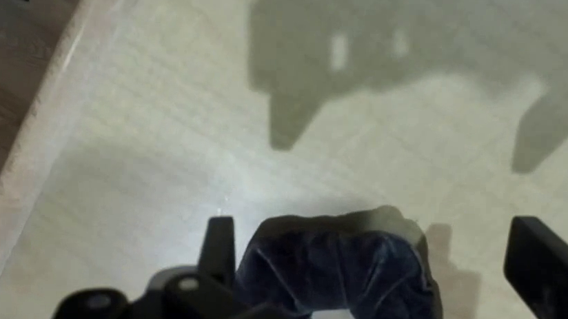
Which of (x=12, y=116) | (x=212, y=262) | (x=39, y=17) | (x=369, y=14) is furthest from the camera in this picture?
(x=12, y=116)

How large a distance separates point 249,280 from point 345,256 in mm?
40

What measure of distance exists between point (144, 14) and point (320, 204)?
3.87 inches

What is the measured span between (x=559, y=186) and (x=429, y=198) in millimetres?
48

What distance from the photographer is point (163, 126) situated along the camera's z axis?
0.201m

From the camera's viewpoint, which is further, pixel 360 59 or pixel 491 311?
pixel 491 311

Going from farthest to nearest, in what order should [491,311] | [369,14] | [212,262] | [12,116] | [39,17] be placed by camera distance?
[12,116]
[39,17]
[491,311]
[369,14]
[212,262]

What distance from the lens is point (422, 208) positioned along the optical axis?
7.87 inches

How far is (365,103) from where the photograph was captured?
0.190m

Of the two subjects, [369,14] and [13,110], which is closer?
[369,14]

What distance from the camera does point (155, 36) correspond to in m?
0.191

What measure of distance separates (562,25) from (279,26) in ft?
0.317

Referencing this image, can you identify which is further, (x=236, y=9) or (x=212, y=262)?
(x=236, y=9)

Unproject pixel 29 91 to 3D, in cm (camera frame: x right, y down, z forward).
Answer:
(-51.9, -13.8, 103.6)

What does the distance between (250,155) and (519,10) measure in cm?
10.8

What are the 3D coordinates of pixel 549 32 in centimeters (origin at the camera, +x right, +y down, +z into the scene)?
(9.1, -4.3, 17.7)

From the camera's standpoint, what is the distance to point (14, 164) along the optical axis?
215 millimetres

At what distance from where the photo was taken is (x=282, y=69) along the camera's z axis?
190mm

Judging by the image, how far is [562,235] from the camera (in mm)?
198

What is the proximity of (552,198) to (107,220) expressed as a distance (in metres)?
0.180

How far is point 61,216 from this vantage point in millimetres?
217

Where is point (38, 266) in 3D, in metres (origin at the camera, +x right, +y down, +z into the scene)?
(-0.111, 0.049, 0.226)

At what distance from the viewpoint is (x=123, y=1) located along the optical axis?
189 mm
